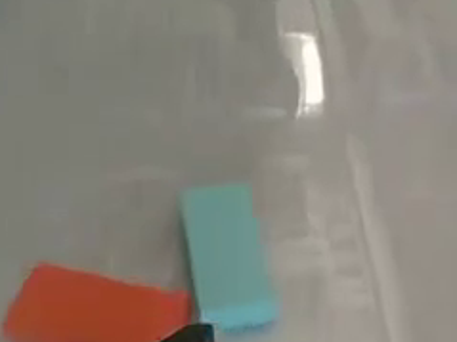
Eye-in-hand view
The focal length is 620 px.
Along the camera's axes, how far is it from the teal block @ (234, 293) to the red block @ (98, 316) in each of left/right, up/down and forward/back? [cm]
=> left: 4.9 centimetres, down: 0.8 centimetres and back: 0.9 centimetres
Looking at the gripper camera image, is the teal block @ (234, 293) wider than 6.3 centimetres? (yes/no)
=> no
